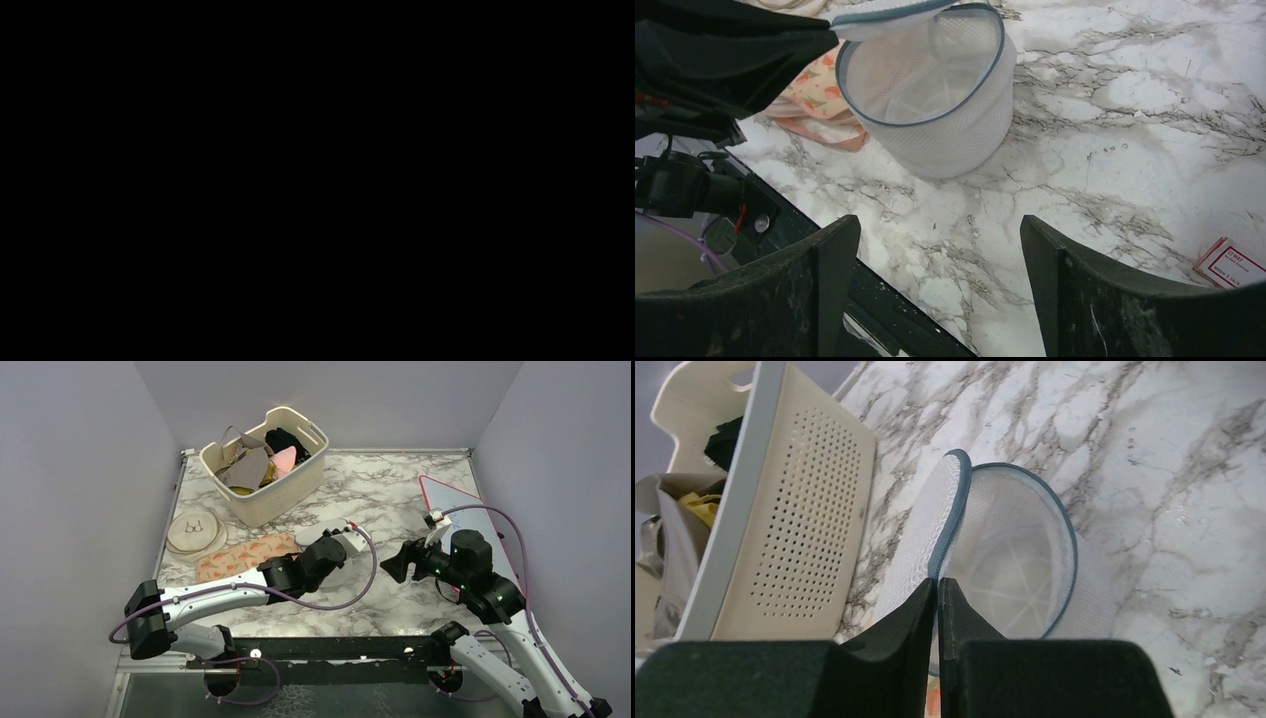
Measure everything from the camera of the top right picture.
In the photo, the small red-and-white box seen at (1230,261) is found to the right of the gripper.
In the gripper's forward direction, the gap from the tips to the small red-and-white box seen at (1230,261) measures 4 cm.
